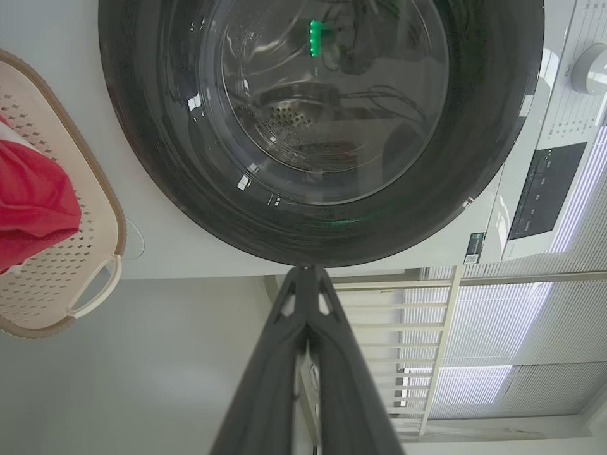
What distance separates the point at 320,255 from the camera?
0.474 metres

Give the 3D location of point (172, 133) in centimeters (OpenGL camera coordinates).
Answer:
(-16.7, 12.0, -40.8)

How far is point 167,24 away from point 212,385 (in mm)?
1038

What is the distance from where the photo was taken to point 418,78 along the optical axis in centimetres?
39.0

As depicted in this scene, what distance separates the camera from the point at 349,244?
462mm

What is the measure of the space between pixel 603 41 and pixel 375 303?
183.1 cm

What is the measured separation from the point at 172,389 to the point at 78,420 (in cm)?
30.4

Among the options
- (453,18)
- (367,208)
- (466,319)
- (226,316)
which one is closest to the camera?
(453,18)

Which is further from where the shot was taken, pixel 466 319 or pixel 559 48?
pixel 466 319

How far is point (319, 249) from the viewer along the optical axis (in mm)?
472

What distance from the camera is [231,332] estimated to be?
1224mm

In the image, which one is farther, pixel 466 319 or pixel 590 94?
pixel 466 319

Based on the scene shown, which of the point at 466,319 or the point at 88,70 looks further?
the point at 466,319

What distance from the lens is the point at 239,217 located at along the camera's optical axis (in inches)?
18.19

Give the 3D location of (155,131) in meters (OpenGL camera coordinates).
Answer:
(-0.187, 0.122, -0.405)

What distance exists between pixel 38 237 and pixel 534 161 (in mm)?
641

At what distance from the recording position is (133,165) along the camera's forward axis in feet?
1.568

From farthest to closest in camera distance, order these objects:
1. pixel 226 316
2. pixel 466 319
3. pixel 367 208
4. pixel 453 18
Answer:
pixel 466 319, pixel 226 316, pixel 367 208, pixel 453 18

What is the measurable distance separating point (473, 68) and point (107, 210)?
0.541m

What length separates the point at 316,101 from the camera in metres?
0.442

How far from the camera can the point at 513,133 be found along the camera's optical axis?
0.352 metres

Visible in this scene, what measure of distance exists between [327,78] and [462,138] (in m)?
0.194

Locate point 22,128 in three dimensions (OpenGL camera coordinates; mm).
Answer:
(-370, 131, -412)
